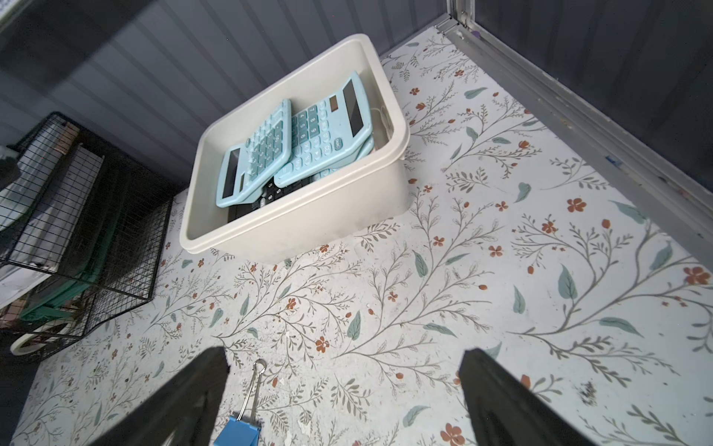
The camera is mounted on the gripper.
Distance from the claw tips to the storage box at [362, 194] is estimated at 20 cm.
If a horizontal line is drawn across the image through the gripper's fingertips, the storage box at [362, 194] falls above it.
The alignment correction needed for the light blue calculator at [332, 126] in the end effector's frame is 2 cm to the left and 4 cm up.
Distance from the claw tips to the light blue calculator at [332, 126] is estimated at 28 cm.
